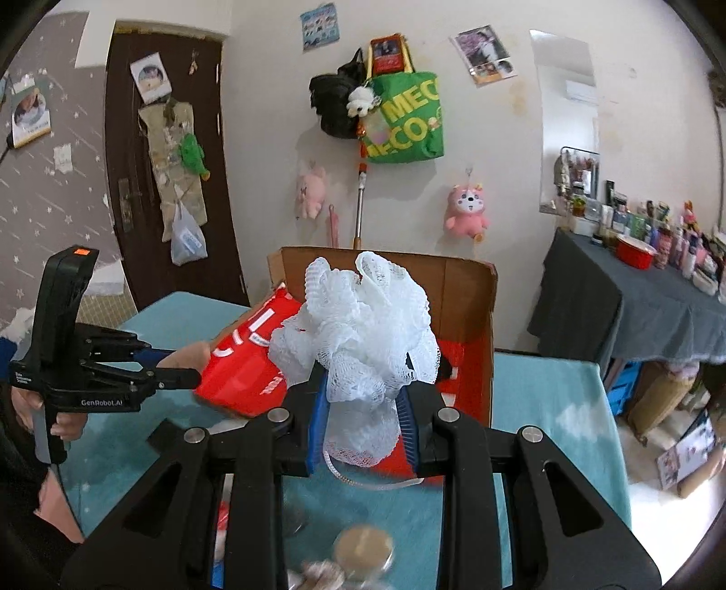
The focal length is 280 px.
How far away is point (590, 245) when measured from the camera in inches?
30.53

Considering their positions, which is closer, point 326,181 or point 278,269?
point 278,269

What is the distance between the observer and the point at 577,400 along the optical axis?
27.9cm

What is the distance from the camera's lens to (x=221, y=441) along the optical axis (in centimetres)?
6.6

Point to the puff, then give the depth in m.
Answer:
(359, 327), 0.115 m

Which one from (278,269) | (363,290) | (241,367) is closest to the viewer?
(363,290)

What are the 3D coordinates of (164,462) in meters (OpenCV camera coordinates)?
(-0.051, 0.045, 0.048)

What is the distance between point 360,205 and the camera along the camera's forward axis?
1243 millimetres

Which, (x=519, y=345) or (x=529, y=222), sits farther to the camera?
(x=519, y=345)

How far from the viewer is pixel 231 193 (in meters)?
1.609

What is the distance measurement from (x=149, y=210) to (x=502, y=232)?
5.636 ft

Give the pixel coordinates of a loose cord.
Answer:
(385, 487)

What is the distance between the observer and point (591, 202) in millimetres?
859

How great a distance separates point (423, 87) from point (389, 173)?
449mm

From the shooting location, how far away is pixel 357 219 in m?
1.249

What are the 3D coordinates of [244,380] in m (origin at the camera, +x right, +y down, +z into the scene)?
(-0.166, 0.129, 0.362)

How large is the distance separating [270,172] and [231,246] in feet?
1.917

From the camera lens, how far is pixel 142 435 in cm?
25.6

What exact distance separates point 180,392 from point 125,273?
110.2cm
